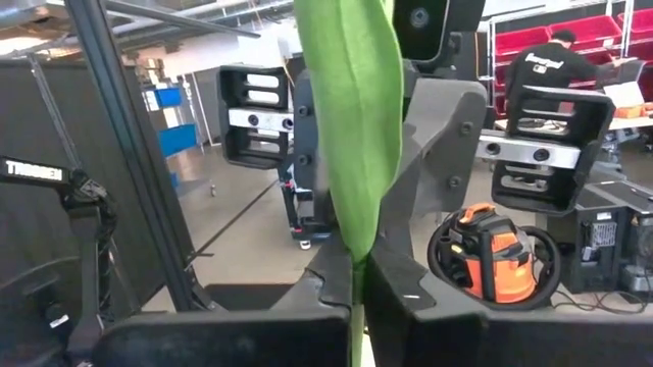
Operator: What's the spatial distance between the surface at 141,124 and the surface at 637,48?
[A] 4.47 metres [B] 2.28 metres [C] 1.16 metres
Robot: A
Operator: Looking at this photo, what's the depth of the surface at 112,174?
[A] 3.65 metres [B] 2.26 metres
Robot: B
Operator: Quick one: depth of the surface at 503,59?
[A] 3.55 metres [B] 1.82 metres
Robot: A
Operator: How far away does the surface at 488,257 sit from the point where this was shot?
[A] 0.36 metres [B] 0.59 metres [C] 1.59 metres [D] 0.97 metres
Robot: C
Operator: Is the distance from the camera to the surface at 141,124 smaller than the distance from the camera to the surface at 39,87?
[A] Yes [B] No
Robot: A
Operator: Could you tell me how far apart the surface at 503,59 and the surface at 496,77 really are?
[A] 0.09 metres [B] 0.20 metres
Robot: B
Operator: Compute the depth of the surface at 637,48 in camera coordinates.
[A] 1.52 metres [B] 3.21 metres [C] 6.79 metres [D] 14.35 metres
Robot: B
